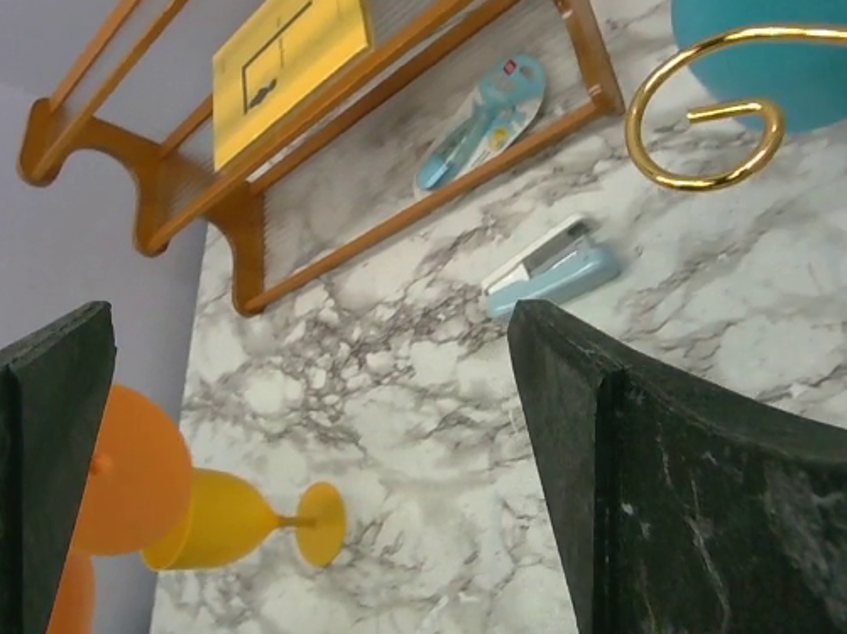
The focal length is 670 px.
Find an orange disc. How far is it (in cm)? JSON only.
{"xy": [134, 499], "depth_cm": 24.2}
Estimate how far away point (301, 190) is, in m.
0.828
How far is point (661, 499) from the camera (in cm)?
8.2
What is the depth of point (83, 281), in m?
0.893
